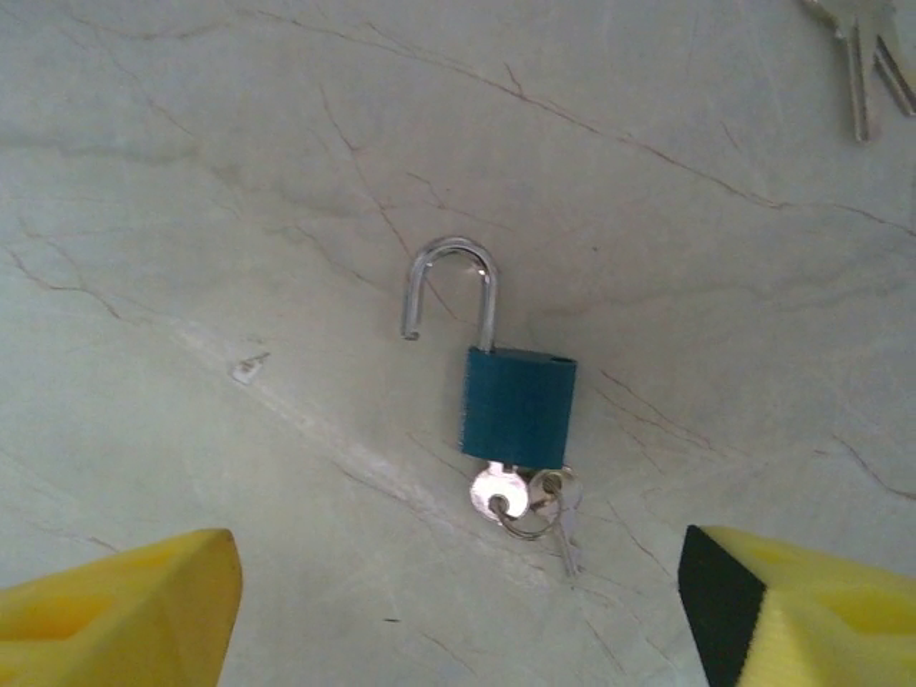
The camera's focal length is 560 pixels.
Input: What's the forward offset of the blue padlock from the fingertips along the tool axis? A rough figure will do.
Output: Roughly 38 mm ahead of the tips.
Input: What's the forward offset of the tiny white scrap from the fingertips along the tool axis? A rough figure will do.
Output: Roughly 57 mm ahead of the tips.
Input: What's the forward offset of the shackle from the fingertips along the tool axis? A rough figure will do.
Output: Roughly 59 mm ahead of the tips.
Input: Move the end effector until it points at the blue padlock — how far in each direction, sideways and vertical? A rough figure will do.
Output: Jog 13 mm right and 9 mm up.
Input: According to the camera on the gripper, do we move up or down to point at the shackle?
Output: Camera frame says up.
Input: Determine the left-right offset of the tiny white scrap from the fingertips. A rough figure will do.
Output: Probably 54 mm left.
